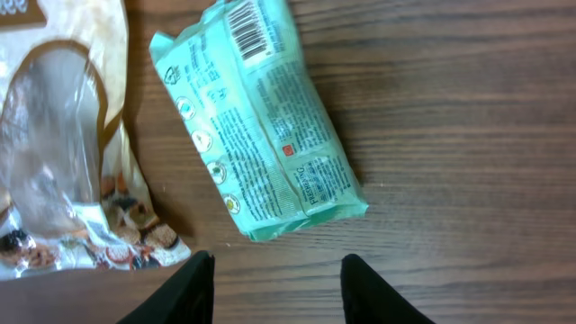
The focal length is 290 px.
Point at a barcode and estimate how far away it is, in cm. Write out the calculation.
Location: (245, 22)
Edges: (233, 36), (260, 25)
Span in the image = √((260 - 233)² + (36 - 25)²) = 29 px
Real span ≈ 1.3 cm
Distance = focal length · real span / span in the image = 290 · 1.3 / 29 = 13.0 cm
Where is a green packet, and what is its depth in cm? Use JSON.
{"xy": [230, 67], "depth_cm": 13.8}
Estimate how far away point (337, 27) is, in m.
0.145
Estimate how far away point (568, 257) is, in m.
0.152
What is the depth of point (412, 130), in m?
0.151
